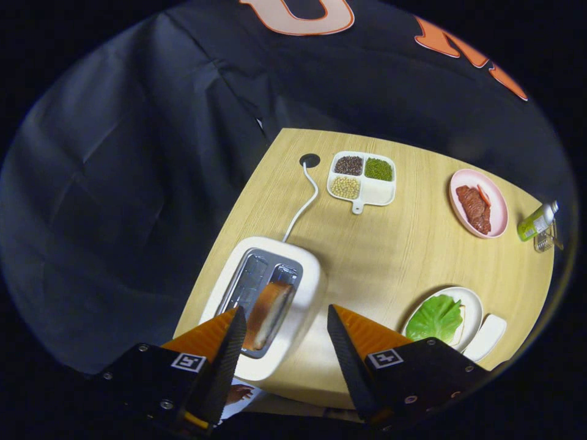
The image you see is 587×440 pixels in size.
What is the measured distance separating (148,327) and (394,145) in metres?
1.229

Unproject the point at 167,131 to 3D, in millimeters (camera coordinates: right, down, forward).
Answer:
(-462, -387, 573)

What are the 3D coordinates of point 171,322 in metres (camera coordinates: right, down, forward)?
(-0.572, 0.550, 0.698)

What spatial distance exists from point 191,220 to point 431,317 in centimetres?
89.3

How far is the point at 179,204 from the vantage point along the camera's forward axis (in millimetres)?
720

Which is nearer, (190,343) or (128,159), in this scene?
(190,343)

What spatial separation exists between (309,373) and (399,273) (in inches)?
11.58

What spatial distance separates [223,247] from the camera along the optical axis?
1.524 ft

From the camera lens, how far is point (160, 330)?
2.094 feet

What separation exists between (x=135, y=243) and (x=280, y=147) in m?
0.638

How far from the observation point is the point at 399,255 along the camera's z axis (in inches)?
14.30

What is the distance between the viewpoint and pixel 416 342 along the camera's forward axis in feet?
0.216

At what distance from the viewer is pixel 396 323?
11.76 inches

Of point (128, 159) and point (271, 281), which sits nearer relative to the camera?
point (271, 281)

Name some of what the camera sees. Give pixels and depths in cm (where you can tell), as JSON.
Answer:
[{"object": "toast", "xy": [269, 313], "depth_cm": 16.4}, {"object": "table", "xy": [390, 244], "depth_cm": 37.9}, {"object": "greens", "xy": [435, 318], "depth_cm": 25.7}, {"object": "white plate", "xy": [474, 300]}, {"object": "bread", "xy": [459, 330]}, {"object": "toaster", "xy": [296, 287], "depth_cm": 22.2}]

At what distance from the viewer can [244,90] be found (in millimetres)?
622

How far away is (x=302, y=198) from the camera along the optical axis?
0.481 m

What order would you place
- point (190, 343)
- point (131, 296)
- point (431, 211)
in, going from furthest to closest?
point (131, 296) > point (431, 211) > point (190, 343)
